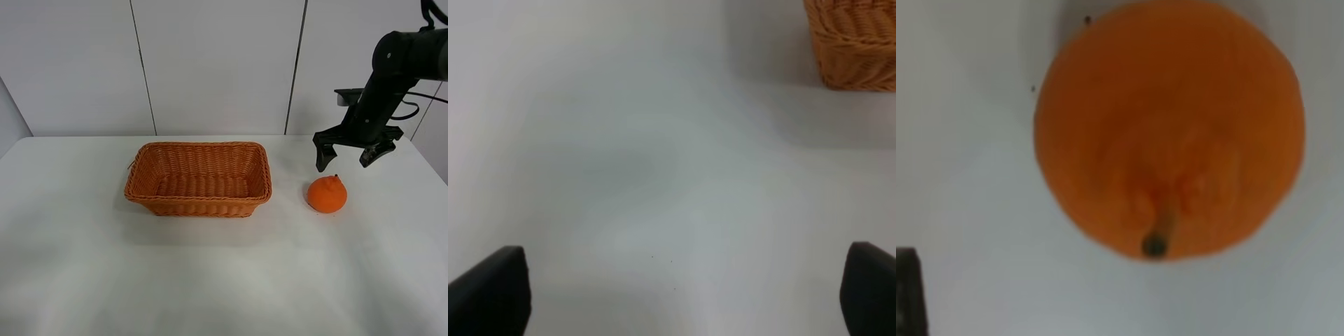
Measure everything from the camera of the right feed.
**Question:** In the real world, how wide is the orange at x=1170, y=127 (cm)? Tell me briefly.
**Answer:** A gripper closing on the orange at x=1170, y=127 needs an opening of about 7.8 cm.

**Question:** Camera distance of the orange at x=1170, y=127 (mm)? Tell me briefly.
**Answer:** From the lens, the orange at x=1170, y=127 is about 165 mm away.

